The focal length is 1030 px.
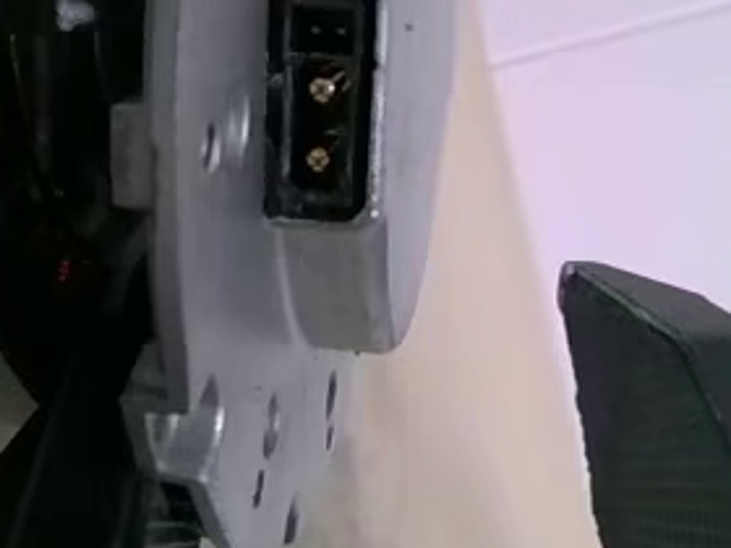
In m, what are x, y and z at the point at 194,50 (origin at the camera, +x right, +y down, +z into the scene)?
(-0.011, -0.014, 0.063)

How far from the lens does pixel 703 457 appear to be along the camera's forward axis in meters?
0.07

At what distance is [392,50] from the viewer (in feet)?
0.25

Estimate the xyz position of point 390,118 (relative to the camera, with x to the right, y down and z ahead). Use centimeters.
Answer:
(0.2, -1.2, 7.8)

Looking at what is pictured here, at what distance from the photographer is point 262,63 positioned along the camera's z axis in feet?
0.24

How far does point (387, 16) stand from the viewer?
0.245 ft

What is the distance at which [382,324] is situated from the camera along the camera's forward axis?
0.09 meters

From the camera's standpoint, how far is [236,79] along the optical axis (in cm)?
7.0

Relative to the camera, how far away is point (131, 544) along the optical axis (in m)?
0.07

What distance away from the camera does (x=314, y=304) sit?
0.09 m

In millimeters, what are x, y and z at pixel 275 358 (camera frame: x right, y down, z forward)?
(-8, 7, 87)

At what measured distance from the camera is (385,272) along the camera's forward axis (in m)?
0.09
